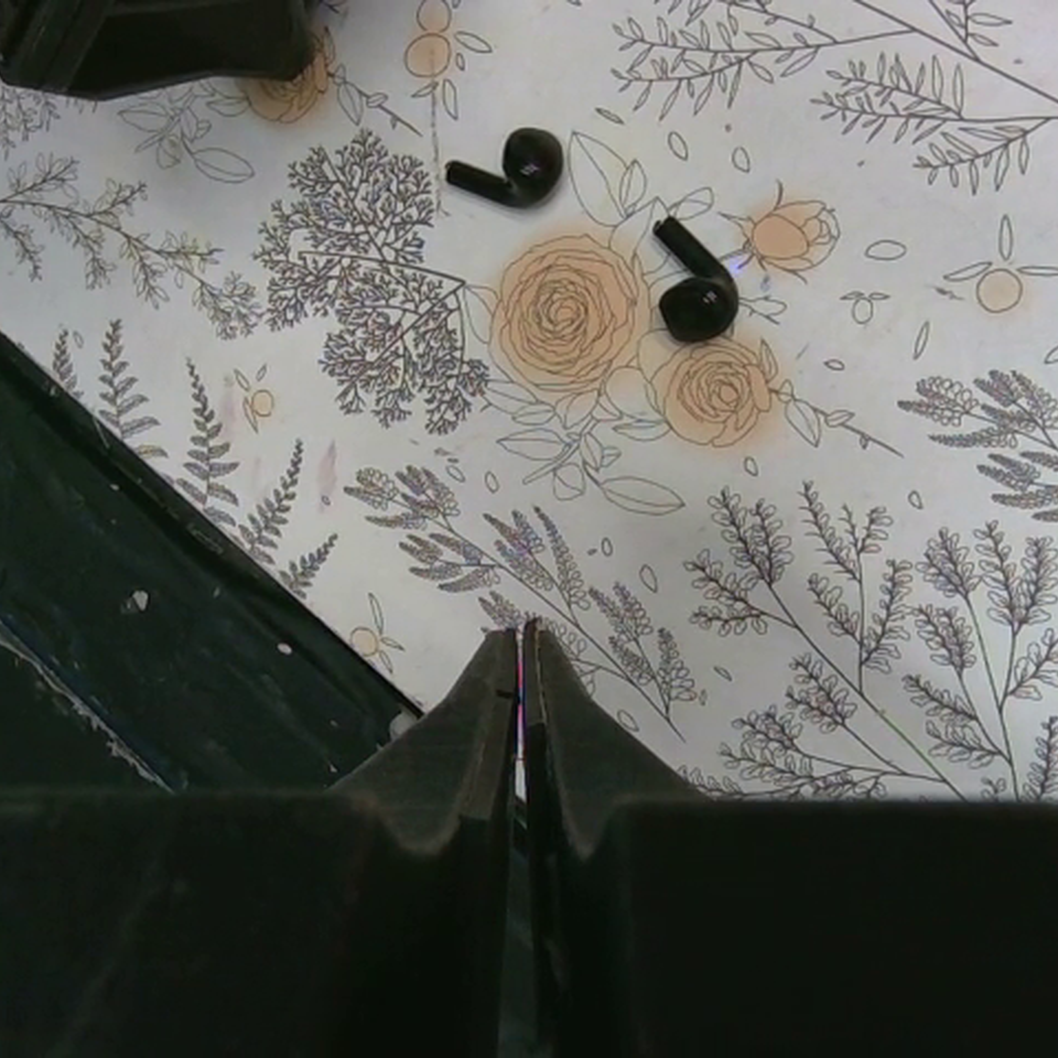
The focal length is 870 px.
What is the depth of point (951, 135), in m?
0.189
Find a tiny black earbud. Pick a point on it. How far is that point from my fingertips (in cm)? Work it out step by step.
Where the fingertips would meet: at (519, 650), depth ≈ 14.9 cm
Tiny black earbud: at (534, 159), depth ≈ 20.8 cm
Forward = object depth − fingertip depth = 20.8 − 14.9 = 5.9 cm
Right of the fingertips ≈ 0.3 cm
Down from the fingertips ≈ -11.0 cm
Straight-line distance = √(forward² + right² + down²) = √(5.9² + 0.3² + (-11.0)²) = 12.5 cm
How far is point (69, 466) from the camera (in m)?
0.271
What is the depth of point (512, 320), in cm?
22.2
